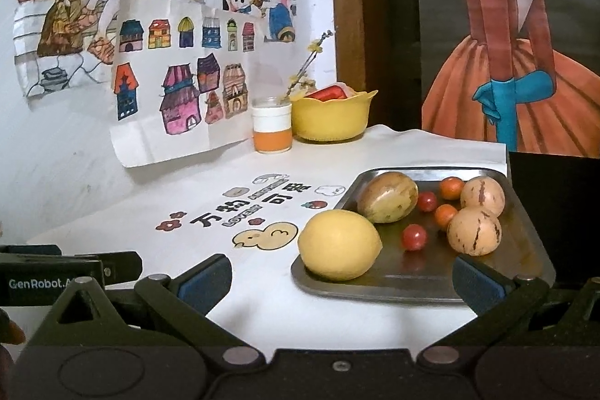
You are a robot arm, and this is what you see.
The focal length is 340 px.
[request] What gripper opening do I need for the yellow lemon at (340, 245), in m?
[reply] 0.060 metres
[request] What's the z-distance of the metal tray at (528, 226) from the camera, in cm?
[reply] 28.6 centimetres
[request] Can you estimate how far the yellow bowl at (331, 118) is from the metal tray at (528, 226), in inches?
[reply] 19.1 inches
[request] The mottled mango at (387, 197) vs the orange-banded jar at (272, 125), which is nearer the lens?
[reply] The mottled mango
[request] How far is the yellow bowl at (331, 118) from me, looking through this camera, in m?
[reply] 0.699 metres
